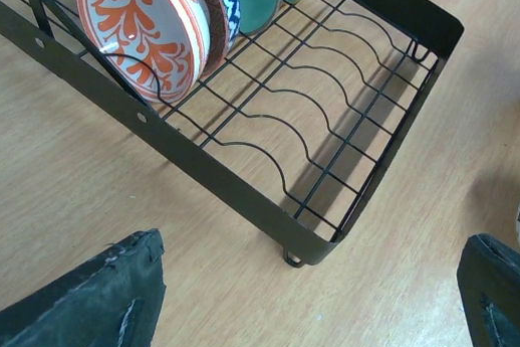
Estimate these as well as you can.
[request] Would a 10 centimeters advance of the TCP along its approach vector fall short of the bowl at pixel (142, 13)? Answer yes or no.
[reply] Yes.
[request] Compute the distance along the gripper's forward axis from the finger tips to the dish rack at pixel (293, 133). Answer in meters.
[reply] 0.240 meters.
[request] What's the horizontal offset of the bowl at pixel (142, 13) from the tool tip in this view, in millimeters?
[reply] 145 millimeters to the left.
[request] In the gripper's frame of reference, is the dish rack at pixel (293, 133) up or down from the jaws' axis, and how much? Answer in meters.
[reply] 0.096 meters down.
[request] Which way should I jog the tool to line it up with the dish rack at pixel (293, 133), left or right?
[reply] Left.
